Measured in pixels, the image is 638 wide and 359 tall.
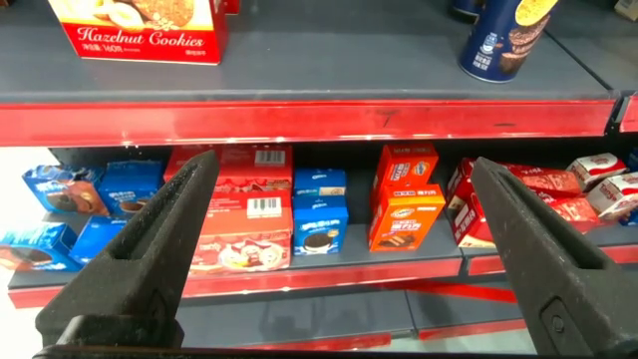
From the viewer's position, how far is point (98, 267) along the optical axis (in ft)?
0.253

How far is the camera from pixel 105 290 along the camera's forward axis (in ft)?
0.236

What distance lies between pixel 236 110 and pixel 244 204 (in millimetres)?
272

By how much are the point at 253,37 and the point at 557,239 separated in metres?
0.369

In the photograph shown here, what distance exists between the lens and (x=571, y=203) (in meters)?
0.636

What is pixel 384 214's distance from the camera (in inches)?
23.06

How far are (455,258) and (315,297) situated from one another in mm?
447

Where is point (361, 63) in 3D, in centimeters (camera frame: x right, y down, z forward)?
(4.7, -13.3, 36.0)

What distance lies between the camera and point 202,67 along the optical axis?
0.334 metres

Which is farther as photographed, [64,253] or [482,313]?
[482,313]

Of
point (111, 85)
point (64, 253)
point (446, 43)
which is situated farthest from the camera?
point (64, 253)

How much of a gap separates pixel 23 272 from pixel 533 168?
3.299ft

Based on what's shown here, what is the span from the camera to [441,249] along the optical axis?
27.33 inches

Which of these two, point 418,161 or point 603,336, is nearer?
point 603,336

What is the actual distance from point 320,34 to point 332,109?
138mm

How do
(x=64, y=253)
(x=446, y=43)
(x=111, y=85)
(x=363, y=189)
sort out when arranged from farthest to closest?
(x=363, y=189) > (x=64, y=253) > (x=446, y=43) > (x=111, y=85)

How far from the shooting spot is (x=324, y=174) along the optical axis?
62.4cm

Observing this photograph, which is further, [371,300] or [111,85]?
[371,300]

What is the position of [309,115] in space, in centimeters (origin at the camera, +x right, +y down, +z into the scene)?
(-0.9, -6.6, 31.3)

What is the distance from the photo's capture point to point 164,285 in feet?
0.282

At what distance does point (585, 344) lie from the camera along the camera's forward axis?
7.3cm

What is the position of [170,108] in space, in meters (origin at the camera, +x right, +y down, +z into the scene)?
(-0.136, -0.070, 0.299)

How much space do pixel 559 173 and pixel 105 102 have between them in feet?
2.625
